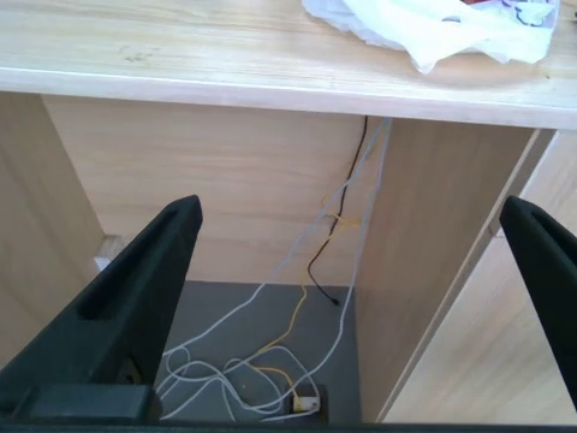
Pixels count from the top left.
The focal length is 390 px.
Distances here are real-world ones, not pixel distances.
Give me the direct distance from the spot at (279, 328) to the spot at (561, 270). 112.8 centimetres.
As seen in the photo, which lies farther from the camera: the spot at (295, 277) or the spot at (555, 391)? The spot at (295, 277).
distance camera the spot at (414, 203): 65.4 centimetres.
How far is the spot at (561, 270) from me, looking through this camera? 9.6 centimetres.
